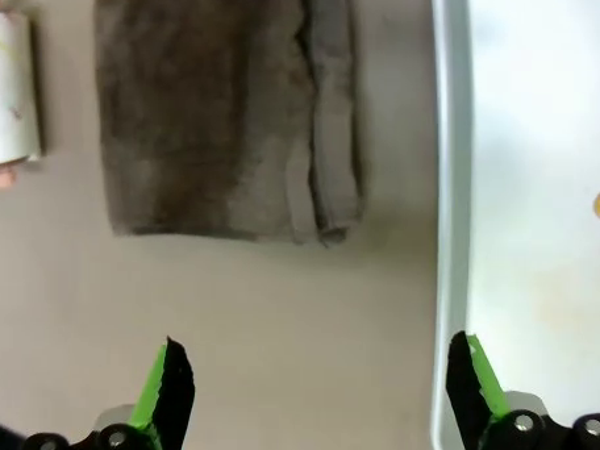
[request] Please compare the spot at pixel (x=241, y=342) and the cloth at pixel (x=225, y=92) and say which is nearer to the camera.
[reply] The cloth at pixel (x=225, y=92)
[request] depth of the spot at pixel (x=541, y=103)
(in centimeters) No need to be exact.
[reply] 22 centimetres
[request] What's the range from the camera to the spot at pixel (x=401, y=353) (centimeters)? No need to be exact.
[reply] 29 centimetres
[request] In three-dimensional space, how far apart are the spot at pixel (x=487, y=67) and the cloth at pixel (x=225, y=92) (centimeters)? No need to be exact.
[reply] 14 centimetres
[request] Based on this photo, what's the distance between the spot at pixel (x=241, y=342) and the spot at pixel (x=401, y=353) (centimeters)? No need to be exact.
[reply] 11 centimetres
